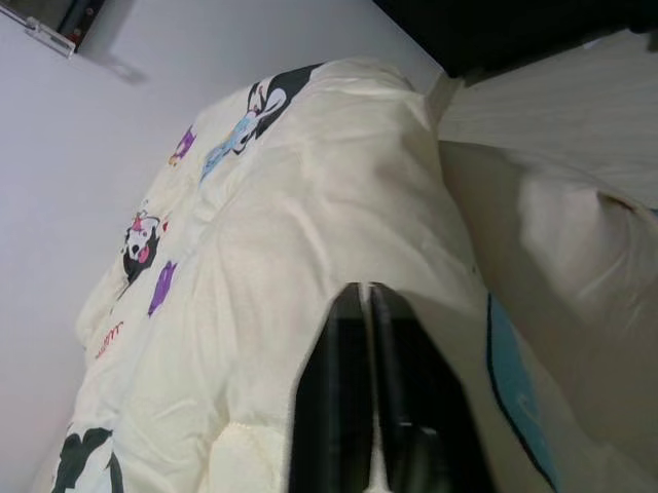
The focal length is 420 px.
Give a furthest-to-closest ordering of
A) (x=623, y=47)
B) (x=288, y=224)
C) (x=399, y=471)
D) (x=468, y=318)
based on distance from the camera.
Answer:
1. (x=623, y=47)
2. (x=288, y=224)
3. (x=468, y=318)
4. (x=399, y=471)

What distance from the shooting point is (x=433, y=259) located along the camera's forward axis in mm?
153

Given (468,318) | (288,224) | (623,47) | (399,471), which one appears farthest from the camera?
(623,47)

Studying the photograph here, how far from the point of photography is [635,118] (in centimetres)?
80.5

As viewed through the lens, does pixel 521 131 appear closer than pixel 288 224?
No

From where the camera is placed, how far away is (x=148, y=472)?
0.589 ft

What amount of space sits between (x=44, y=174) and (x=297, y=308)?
3.343ft

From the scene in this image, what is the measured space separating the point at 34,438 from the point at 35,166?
643 mm

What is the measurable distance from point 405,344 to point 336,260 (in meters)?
0.07

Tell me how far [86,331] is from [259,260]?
87.6cm

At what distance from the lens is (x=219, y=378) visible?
16.2 centimetres

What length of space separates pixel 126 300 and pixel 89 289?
31.6 cm

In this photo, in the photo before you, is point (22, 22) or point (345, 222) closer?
point (345, 222)

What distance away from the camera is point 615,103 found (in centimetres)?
83.5

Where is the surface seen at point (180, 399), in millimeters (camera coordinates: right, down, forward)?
(-64, 69, 177)

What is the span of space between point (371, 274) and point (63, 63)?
1.07 m

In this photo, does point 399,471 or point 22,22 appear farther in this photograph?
point 22,22

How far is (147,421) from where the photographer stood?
0.617ft

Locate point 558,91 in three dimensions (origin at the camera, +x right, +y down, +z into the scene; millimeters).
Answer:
(518, -334, 918)

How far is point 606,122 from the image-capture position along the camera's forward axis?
831mm

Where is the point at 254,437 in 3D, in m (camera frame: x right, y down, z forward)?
(-0.027, 0.071, 0.148)

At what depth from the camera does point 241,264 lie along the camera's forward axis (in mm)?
183

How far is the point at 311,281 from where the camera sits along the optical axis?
14.9 centimetres
